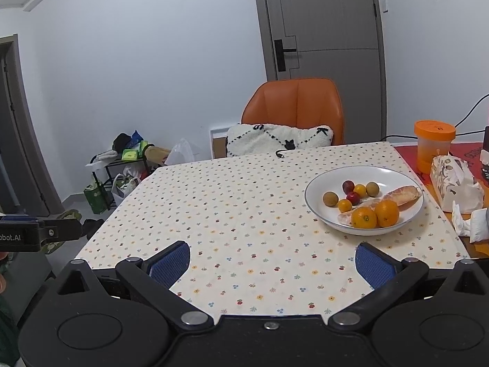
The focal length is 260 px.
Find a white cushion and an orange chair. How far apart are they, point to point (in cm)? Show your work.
White cushion: at (278, 139), depth ≈ 101.2 cm
Orange chair: at (295, 108), depth ≈ 108.8 cm
Difference in the image plane ≈ 16.9 cm
Depth difference = 108.8 - 101.2 = 7.6 cm
Distance = √(difference in the image plane² + depth difference²) = √(16.9² + 7.6²) = 18.5 cm
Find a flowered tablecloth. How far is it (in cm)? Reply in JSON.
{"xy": [247, 202], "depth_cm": 49.3}
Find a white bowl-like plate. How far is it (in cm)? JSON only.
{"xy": [396, 174], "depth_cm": 43.6}
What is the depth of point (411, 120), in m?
1.36
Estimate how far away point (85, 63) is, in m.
1.60
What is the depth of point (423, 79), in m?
1.11
